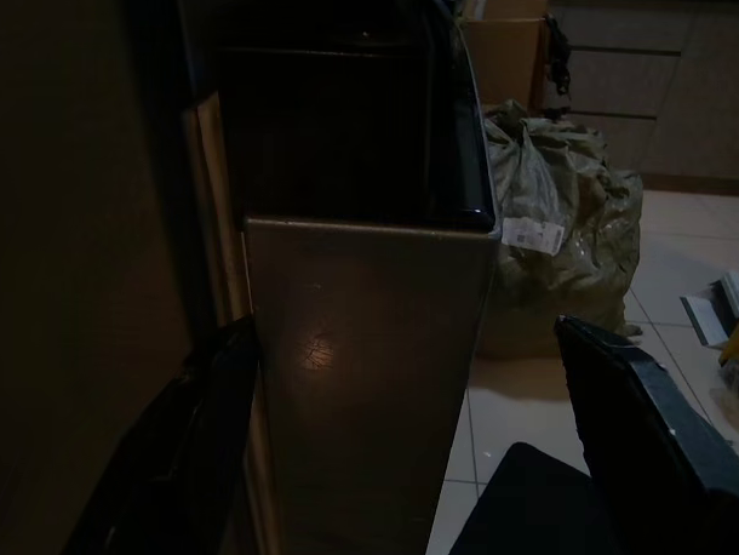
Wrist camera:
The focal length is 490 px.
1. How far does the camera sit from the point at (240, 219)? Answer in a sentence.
The distance from the camera to the point at (240, 219) comes out to 94 mm.
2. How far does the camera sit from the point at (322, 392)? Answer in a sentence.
The distance from the camera to the point at (322, 392) comes out to 111 mm.
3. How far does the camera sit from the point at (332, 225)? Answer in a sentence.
The distance from the camera to the point at (332, 225) comes out to 88 mm.
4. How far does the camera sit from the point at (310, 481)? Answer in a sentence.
The distance from the camera to the point at (310, 481) comes out to 131 mm.
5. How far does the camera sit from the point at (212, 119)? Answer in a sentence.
The distance from the camera to the point at (212, 119) comes out to 84 mm.
